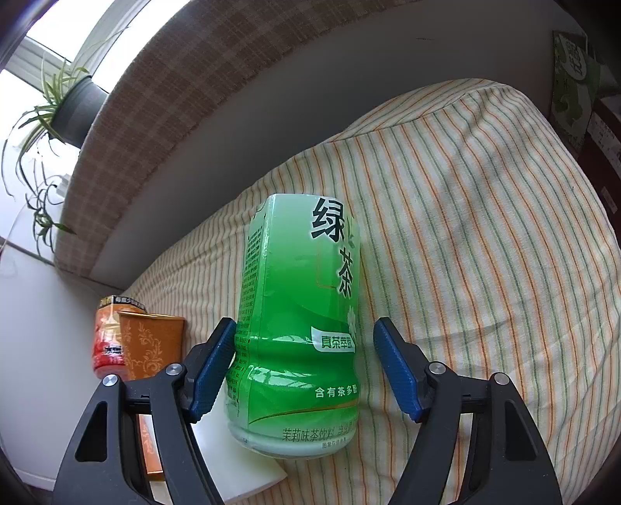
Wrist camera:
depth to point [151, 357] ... 16.6 cm
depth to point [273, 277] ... 9.6 cm
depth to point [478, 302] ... 9.8 cm
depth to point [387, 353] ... 9.4 cm
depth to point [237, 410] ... 8.1 cm
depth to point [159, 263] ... 29.7 cm
